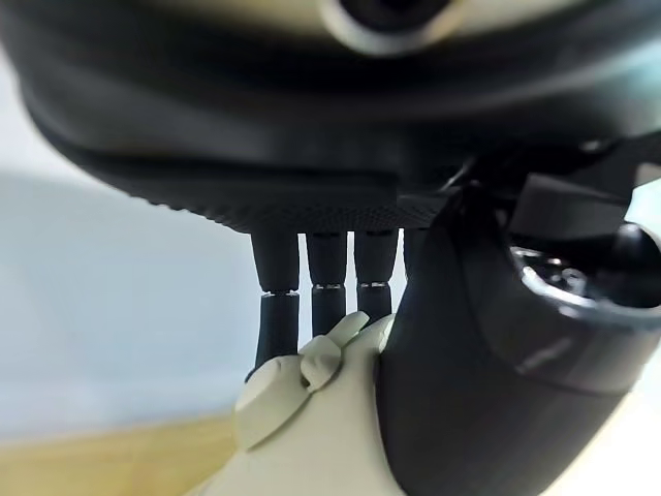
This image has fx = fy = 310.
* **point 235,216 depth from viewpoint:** 79 millimetres
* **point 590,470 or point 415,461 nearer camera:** point 415,461
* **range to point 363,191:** 66 millimetres
